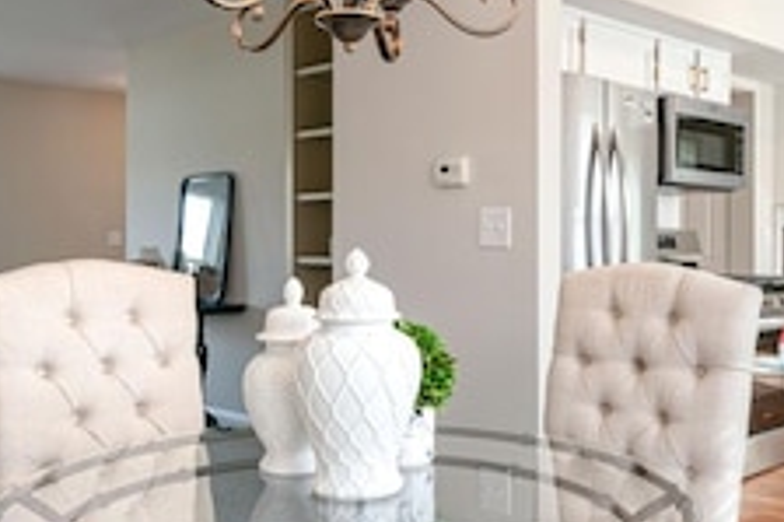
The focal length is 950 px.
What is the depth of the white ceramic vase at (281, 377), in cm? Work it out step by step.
Endpoints: (289, 277), (285, 477)
Real size ≈ 37.5 cm
Size in the image = √((289 - 285)² + (477 - 277)²) = 200 px
Distance = focal length · real size / size in the image = 950 · 37.5 / 200 = 178.1 cm
